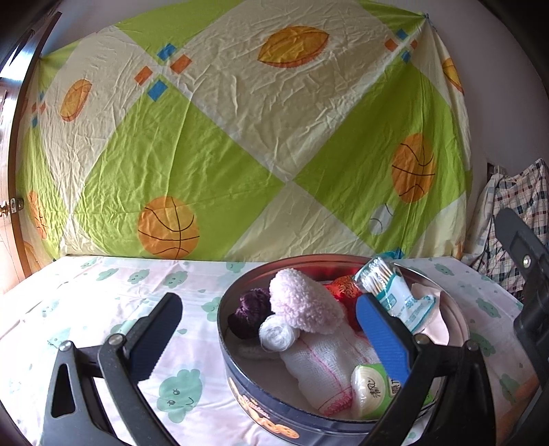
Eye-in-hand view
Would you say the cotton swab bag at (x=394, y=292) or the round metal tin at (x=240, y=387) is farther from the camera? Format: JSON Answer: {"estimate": "cotton swab bag"}
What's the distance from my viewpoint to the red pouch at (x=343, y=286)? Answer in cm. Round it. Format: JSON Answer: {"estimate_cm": 26}
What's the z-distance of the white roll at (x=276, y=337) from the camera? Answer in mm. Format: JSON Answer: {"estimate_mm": 165}
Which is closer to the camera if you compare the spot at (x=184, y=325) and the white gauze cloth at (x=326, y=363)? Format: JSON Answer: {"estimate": "white gauze cloth at (x=326, y=363)"}
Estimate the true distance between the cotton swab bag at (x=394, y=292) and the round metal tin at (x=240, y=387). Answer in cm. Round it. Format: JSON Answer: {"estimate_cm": 18}
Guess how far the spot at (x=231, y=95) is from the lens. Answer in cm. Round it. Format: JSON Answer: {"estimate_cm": 32}
